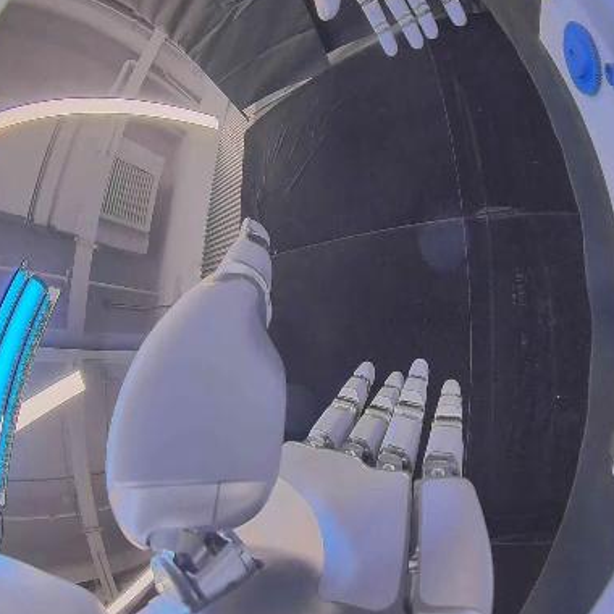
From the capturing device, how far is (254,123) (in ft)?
3.921

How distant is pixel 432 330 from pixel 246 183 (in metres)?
1.125

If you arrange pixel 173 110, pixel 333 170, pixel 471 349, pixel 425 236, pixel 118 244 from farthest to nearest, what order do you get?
pixel 118 244 > pixel 173 110 > pixel 333 170 > pixel 425 236 > pixel 471 349

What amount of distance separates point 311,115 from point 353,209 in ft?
1.633

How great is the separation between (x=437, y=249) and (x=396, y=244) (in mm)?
123

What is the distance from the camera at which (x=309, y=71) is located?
93.4cm

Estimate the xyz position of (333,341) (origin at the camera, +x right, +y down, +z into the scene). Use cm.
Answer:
(9.0, 9.3, 74.0)

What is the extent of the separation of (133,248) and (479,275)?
2464 millimetres

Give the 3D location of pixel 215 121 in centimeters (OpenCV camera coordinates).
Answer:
(-75.7, -127.5, 154.4)

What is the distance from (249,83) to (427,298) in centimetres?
125.5

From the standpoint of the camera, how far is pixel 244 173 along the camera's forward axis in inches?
47.34

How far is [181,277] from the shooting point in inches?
69.10

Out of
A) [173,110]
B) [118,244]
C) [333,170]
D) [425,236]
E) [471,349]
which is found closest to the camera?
[471,349]

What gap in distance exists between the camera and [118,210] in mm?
1519

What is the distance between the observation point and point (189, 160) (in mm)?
1849

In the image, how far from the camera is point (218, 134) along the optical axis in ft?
4.973

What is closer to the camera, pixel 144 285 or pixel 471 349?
pixel 471 349

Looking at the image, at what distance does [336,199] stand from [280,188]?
335mm

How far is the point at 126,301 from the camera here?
5.456ft

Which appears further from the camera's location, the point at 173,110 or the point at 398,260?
the point at 173,110

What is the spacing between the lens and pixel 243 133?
1276 millimetres

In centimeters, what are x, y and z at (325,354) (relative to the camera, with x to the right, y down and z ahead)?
(6.4, 13.1, 75.3)
